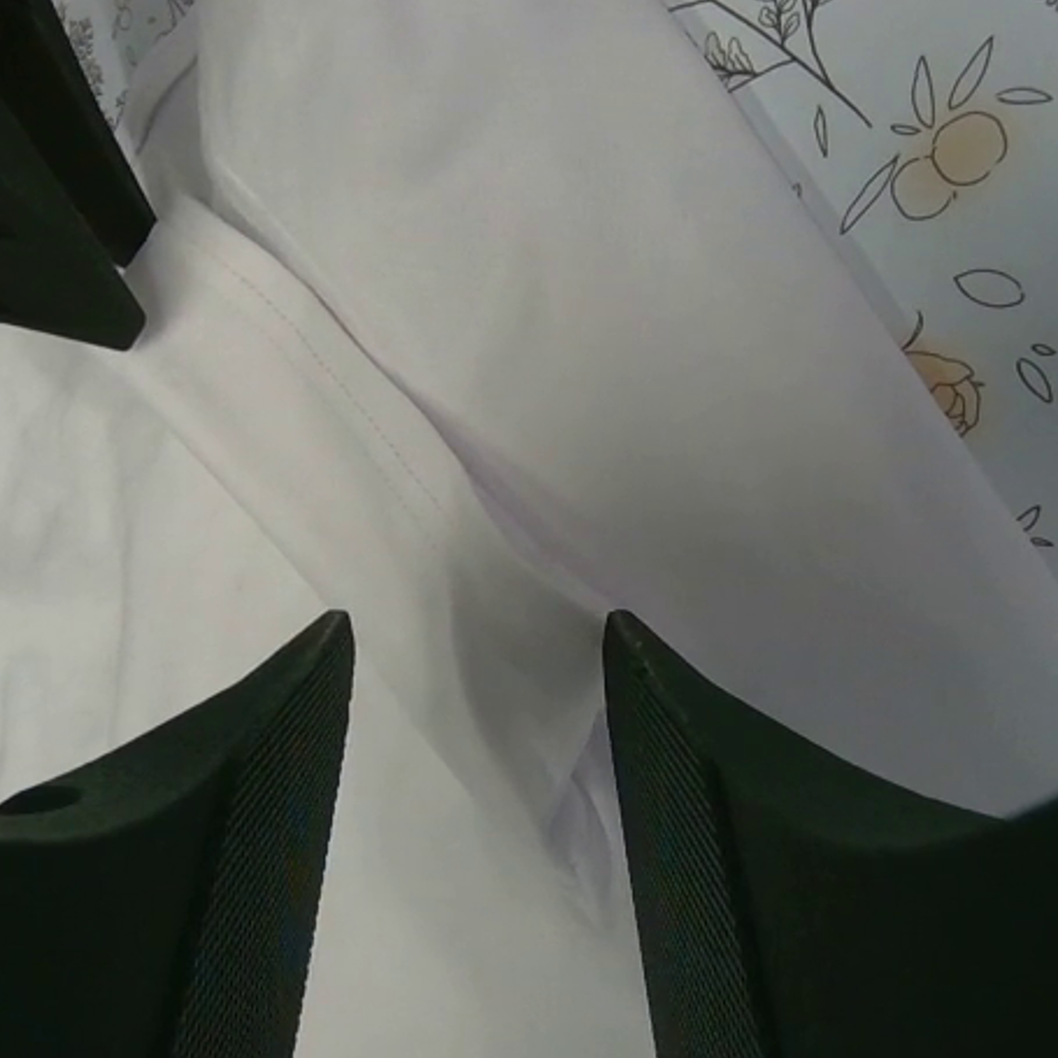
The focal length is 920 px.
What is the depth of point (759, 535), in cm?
15.8
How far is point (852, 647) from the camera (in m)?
0.150
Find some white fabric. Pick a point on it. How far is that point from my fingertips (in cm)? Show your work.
Where the fingertips would meet: pixel (476, 630), depth ≈ 14.9 cm
White fabric: pixel (475, 140), depth ≈ 17.7 cm
Ahead = object depth − fingertip depth = 17.7 − 14.9 = 2.8 cm
Right of the fingertips ≈ 0.0 cm
Down from the fingertips ≈ -9.1 cm
Straight-line distance = √(ahead² + right² + down²) = √(2.8² + 0.0² + (-9.1)²) = 9.5 cm
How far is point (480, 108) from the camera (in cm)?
17.7
